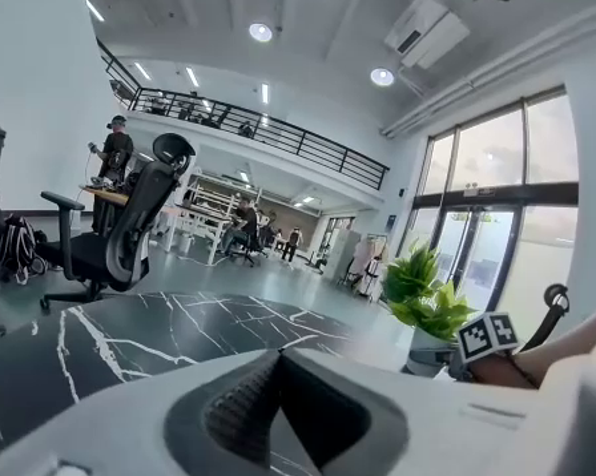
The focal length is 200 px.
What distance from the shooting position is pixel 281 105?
5.21 meters

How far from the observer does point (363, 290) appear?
4.49 meters

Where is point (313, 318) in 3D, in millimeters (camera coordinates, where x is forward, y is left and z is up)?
(498, -42, -209)

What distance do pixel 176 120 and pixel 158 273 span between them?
4.39 meters

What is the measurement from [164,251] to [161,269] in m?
0.74

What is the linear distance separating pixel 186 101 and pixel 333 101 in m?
4.03

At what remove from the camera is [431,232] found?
3.88 metres

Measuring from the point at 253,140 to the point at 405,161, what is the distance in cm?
391.0

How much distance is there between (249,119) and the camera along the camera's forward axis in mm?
4931

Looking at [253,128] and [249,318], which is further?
[253,128]

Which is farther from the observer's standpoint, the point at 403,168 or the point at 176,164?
the point at 403,168

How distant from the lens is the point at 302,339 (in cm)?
36.6

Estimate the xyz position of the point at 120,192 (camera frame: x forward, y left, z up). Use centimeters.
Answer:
(138.6, 155.7, 44.2)

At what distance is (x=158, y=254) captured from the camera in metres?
2.40

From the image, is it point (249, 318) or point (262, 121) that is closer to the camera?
point (249, 318)

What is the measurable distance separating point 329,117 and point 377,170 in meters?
1.99

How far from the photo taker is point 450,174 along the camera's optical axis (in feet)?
12.13

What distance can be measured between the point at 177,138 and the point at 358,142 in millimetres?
5562

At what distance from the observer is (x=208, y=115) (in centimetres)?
469.6

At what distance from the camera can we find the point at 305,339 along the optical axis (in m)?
0.37

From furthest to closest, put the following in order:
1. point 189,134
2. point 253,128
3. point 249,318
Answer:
point 253,128, point 189,134, point 249,318

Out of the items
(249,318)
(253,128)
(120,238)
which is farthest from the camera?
(253,128)

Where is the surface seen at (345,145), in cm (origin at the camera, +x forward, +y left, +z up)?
(533.3, -132.4, 256.7)
